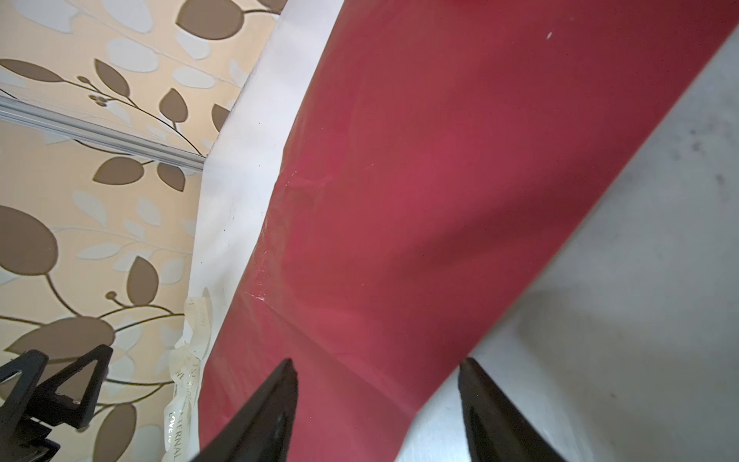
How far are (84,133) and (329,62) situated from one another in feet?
2.475

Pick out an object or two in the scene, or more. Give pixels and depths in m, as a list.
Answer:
- shiny red sheet (440, 200): 0.142 m
- cream printed ribbon (188, 360): 0.464 m

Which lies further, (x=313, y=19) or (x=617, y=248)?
(x=313, y=19)

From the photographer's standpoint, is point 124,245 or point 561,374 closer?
point 561,374

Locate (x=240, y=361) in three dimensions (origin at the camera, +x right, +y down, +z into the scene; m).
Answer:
(-0.162, 0.151, 0.306)

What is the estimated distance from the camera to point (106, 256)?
598 millimetres

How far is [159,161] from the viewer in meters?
0.724

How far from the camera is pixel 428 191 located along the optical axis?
0.148 meters

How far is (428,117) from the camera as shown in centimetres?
15.6

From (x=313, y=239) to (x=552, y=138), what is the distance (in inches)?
7.13

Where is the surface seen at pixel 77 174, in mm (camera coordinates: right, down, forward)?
(-703, -111, 605)

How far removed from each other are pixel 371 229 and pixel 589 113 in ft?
0.403

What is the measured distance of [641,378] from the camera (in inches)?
3.18

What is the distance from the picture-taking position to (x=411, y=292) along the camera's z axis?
14.6 centimetres

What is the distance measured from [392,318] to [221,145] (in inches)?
24.25

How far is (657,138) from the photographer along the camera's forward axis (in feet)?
0.282

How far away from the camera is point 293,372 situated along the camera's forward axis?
91 millimetres

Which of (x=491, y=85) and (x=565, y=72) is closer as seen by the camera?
(x=565, y=72)
